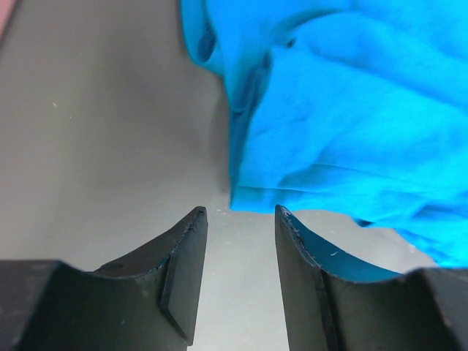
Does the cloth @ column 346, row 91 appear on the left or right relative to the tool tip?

Right, I think.

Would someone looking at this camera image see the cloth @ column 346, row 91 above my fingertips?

Yes.

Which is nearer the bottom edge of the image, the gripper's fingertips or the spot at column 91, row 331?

The spot at column 91, row 331 is nearer the bottom of the image than the gripper's fingertips.

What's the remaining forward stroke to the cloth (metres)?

About 0.045 metres, forward only.

